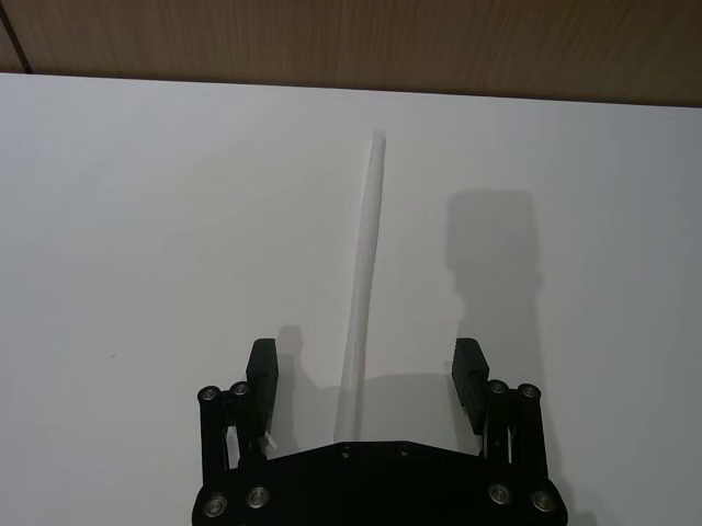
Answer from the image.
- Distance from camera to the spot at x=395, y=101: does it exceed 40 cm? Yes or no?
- no
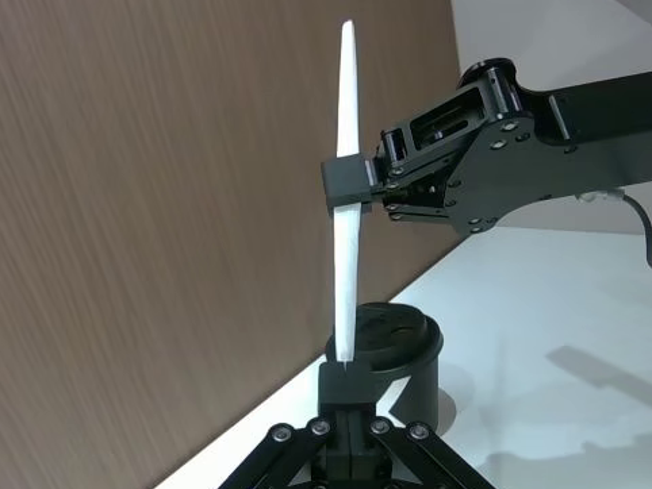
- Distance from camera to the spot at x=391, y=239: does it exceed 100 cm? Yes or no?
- no
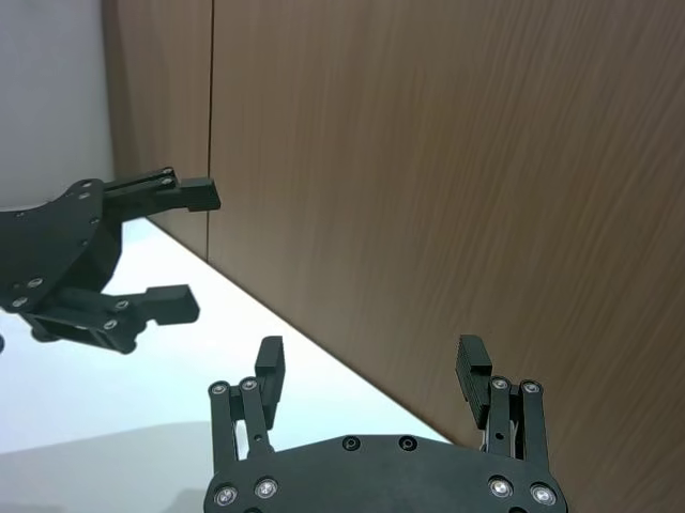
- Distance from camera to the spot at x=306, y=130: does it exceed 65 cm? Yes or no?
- no
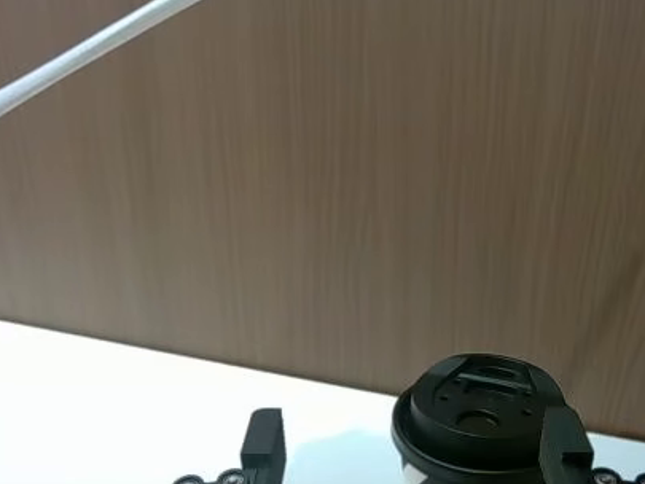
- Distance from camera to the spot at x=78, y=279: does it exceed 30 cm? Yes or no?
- yes
